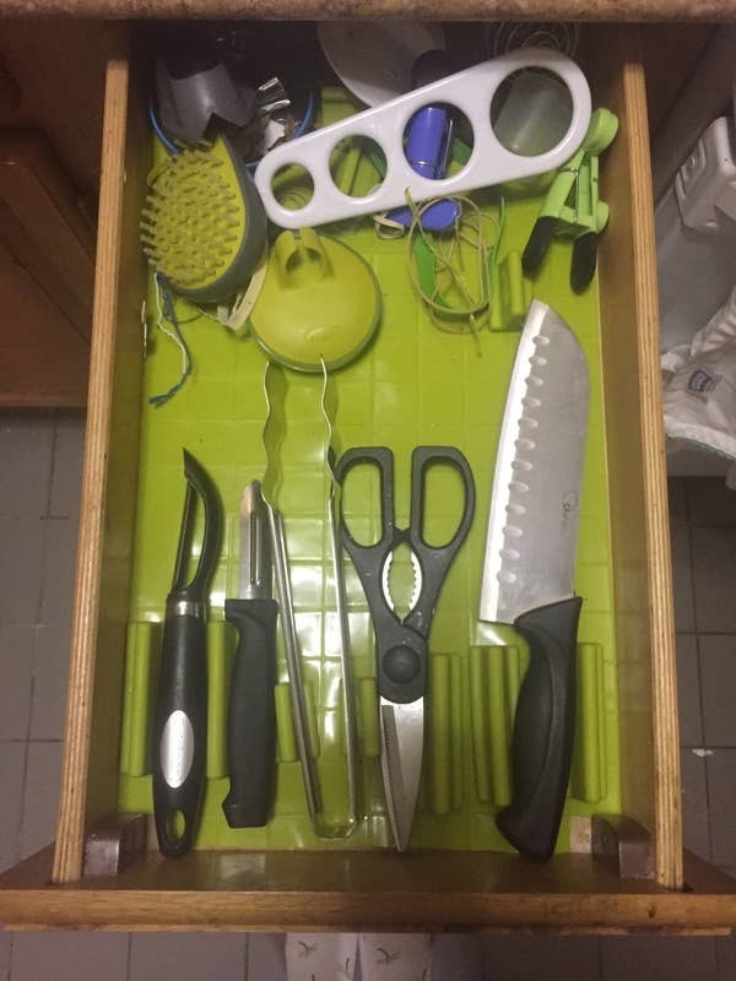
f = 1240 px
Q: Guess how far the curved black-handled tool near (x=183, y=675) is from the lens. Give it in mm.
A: 641 mm
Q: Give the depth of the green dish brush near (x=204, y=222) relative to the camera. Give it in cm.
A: 66.8 cm
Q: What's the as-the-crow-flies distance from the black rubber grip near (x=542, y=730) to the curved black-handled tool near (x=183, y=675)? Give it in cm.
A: 18.7 cm
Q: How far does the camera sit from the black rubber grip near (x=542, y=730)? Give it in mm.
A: 634 mm
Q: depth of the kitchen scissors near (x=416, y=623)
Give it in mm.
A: 657 mm
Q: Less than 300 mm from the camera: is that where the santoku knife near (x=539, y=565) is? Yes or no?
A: no
